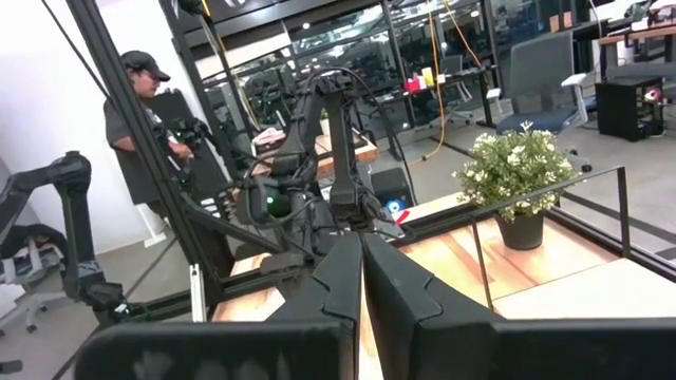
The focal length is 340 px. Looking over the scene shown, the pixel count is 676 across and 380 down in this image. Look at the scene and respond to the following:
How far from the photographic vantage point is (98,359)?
0.113 feet

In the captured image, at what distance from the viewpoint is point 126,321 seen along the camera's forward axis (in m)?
0.788

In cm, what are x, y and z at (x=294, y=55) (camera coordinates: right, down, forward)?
(-53.9, -175.1, 453.3)

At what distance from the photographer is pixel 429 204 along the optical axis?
0.914 m

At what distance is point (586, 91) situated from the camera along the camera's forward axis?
11.463 feet

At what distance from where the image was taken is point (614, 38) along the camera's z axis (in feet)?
10.434

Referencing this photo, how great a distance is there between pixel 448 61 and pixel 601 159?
7.803ft

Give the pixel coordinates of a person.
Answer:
(123, 126)

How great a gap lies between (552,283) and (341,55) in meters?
4.499

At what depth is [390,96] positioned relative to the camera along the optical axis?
458.3cm

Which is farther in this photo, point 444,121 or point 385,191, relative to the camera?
point 444,121

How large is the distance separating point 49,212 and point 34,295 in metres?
0.837

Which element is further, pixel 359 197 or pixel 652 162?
pixel 652 162

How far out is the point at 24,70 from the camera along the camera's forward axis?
336.0cm

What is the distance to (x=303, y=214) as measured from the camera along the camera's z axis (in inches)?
21.88

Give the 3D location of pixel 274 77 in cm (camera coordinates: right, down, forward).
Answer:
(-81.1, -147.0, 457.5)

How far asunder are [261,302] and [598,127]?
12.820 ft

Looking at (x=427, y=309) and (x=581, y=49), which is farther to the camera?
(x=581, y=49)
